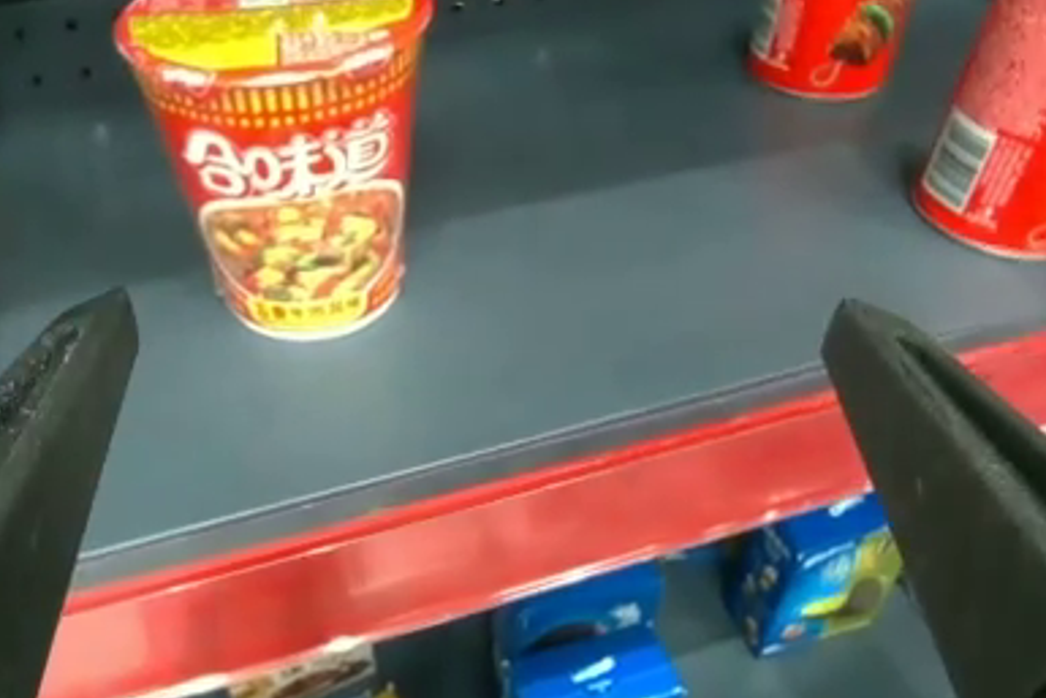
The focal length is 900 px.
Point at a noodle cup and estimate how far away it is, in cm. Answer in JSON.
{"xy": [267, 42], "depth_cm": 25.1}
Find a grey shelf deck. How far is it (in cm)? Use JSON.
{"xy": [661, 210], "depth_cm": 37.1}
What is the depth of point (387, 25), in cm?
25.6
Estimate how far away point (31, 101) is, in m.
0.446
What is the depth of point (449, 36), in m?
0.492
